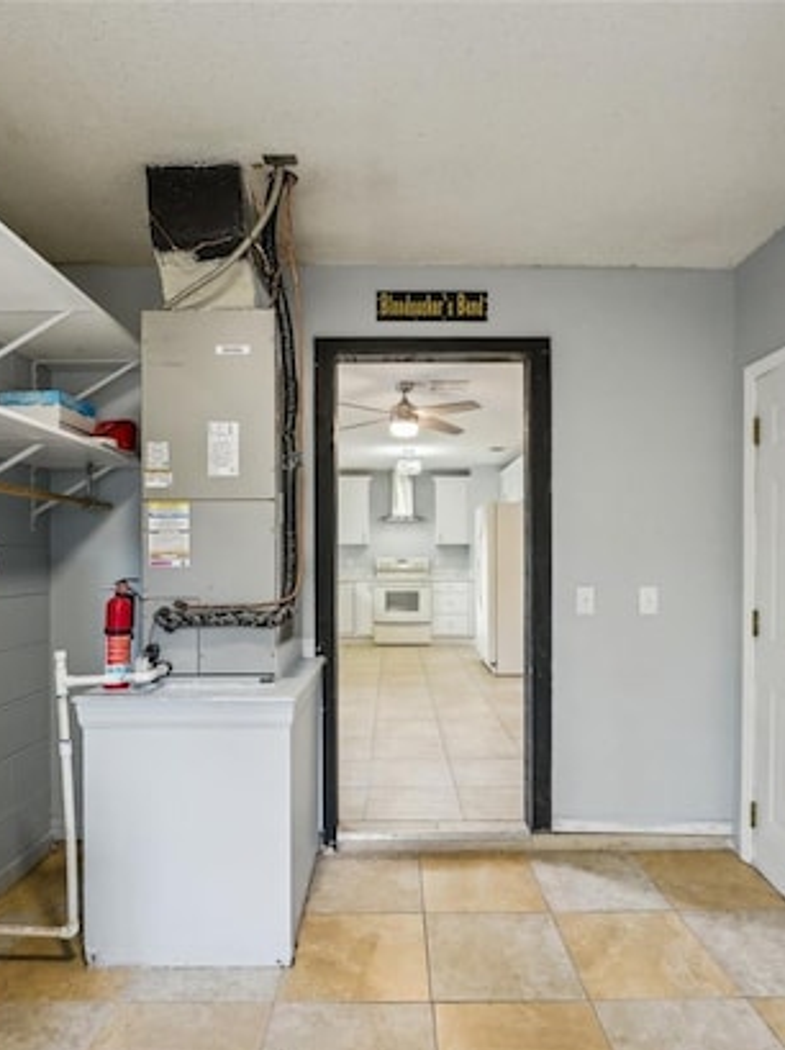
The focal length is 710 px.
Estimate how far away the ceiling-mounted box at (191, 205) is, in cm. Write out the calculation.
Endpoints: (146, 210), (249, 210)
Real size ≈ 31.6 cm
Size in pixels = 249 - 146 = 103 px
Depth = focal length × real size / size in pixels = 710 × 31.6 / 103 = 217.8 cm
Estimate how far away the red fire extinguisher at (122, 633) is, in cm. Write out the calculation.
Endpoints: (122, 579), (114, 688)
Real size ≈ 32.8 cm
Size in pixels = √((122 - 114)² + (688 - 579)²) = 109 px
Depth = focal length × real size / size in pixels = 710 × 32.8 / 109 = 213.7 cm
